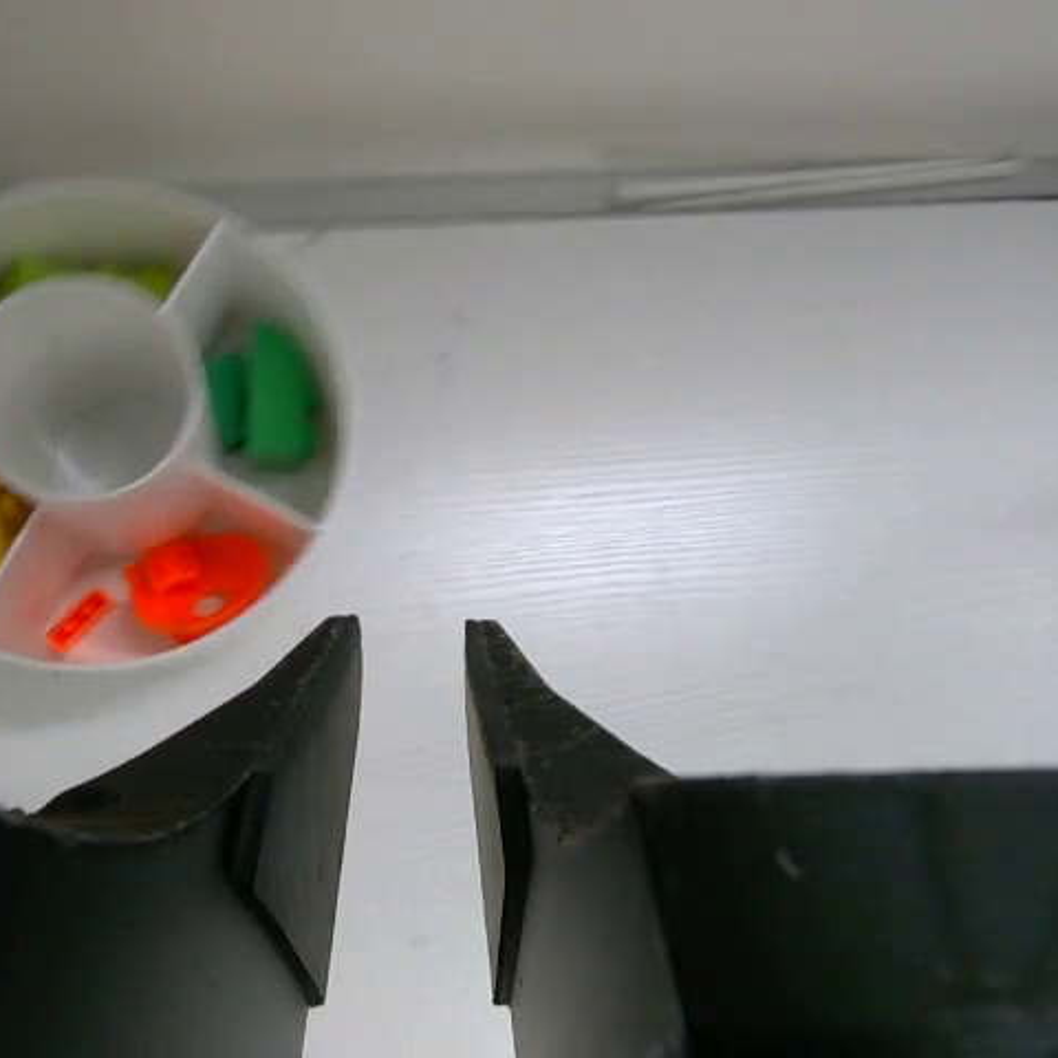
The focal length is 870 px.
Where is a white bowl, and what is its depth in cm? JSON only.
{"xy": [89, 534], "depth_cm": 27.4}
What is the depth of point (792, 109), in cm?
41.6
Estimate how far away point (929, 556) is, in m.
0.40
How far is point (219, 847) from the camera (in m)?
0.07
